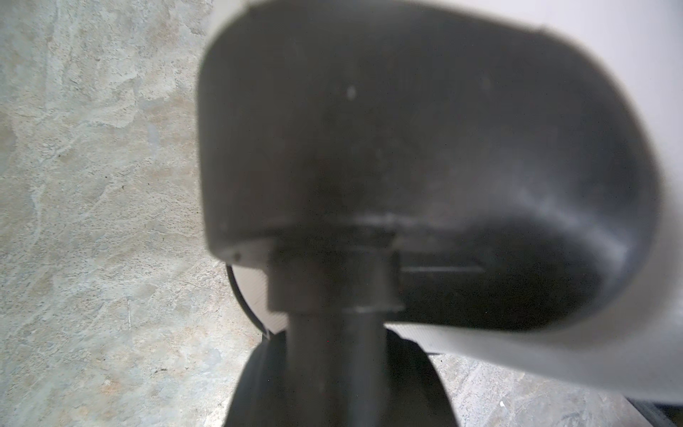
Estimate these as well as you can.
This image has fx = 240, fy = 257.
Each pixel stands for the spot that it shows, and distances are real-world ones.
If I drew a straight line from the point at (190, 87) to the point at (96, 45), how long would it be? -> 9 centimeters
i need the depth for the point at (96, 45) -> 23 centimeters
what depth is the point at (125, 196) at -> 22 centimeters
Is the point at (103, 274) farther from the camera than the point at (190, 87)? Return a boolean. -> false
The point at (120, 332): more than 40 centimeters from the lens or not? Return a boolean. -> false
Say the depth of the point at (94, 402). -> 19 centimeters
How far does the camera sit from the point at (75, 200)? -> 21 centimeters
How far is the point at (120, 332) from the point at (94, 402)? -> 5 centimeters
